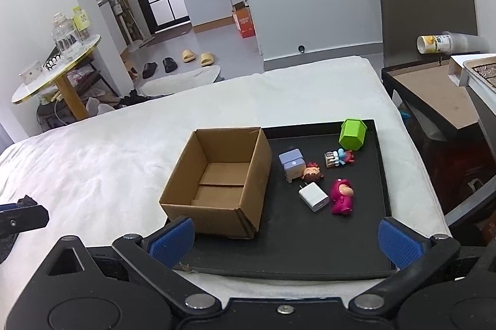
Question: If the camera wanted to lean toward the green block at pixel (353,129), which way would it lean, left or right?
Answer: right

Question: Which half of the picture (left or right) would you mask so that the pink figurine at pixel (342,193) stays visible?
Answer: left

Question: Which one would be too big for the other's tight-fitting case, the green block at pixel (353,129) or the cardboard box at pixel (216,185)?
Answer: the cardboard box

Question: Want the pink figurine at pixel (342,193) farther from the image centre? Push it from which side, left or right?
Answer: left

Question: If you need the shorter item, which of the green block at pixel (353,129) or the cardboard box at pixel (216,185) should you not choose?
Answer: the cardboard box

